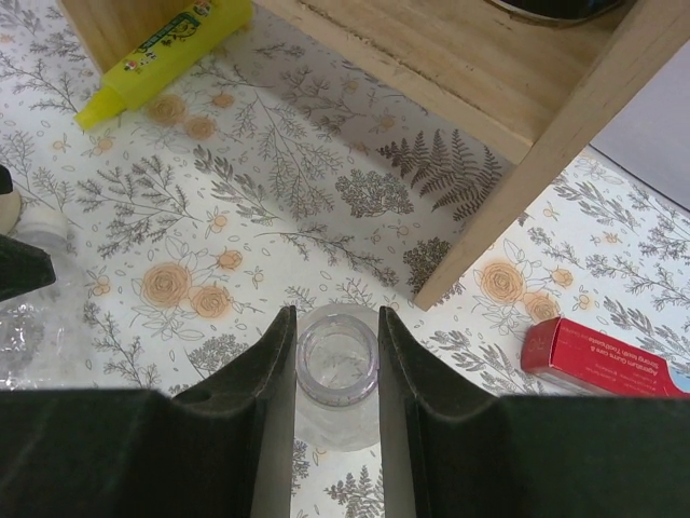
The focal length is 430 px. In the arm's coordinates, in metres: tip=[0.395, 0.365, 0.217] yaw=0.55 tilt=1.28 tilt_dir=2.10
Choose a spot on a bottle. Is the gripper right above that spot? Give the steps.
Bottle: at (44, 339)
Spot straight below the gripper: (326, 389)
Offset right in the image ≈ -0.221 m
Offset up in the image ≈ 0.034 m
Image right, in the arm's axes = (cos(yaw), sin(yaw)) = (cos(0.55), sin(0.55)) = (0.853, 0.523)
Image up, in the arm's axes = (-sin(yaw), cos(yaw)) = (-0.523, 0.853)
Move = offset right * image right + offset up * image up = -0.221 * (0.853, 0.523) + 0.034 * (-0.523, 0.853) = (-0.206, -0.087) m
New position = tip + move = (0.395, 0.365) + (-0.206, -0.087) = (0.189, 0.278) m
Length of the move = sqrt((-0.206)^2 + (-0.087)^2) = 0.224 m
Lined up (within 0.02 m)? 0.224 >= 0.02, so no
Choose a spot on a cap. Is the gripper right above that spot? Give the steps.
Cap: at (106, 103)
Spot straight below the gripper: (326, 389)
Offset right in the image ≈ -0.210 m
Offset up in the image ≈ 0.250 m
Image right, in the arm's axes = (cos(yaw), sin(yaw)) = (cos(0.55), sin(0.55)) = (0.853, 0.523)
Image up, in the arm's axes = (-sin(yaw), cos(yaw)) = (-0.523, 0.853)
Move = offset right * image right + offset up * image up = -0.210 * (0.853, 0.523) + 0.250 * (-0.523, 0.853) = (-0.310, 0.103) m
New position = tip + move = (0.395, 0.365) + (-0.310, 0.103) = (0.085, 0.468) m
Length of the move = sqrt((-0.310)^2 + 0.103^2) = 0.327 m
Lined up (within 0.02 m)? 0.327 >= 0.02, so no
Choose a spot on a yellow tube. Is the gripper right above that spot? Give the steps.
Yellow tube: at (205, 24)
Spot straight below the gripper: (326, 389)
Offset right in the image ≈ -0.128 m
Offset up in the image ≈ 0.341 m
Image right, in the arm's axes = (cos(yaw), sin(yaw)) = (cos(0.55), sin(0.55)) = (0.853, 0.523)
Image up, in the arm's axes = (-sin(yaw), cos(yaw)) = (-0.523, 0.853)
Move = offset right * image right + offset up * image up = -0.128 * (0.853, 0.523) + 0.341 * (-0.523, 0.853) = (-0.288, 0.224) m
New position = tip + move = (0.395, 0.365) + (-0.288, 0.224) = (0.107, 0.589) m
Length of the move = sqrt((-0.288)^2 + 0.224^2) = 0.365 m
Lined up (within 0.02 m)? 0.365 >= 0.02, so no
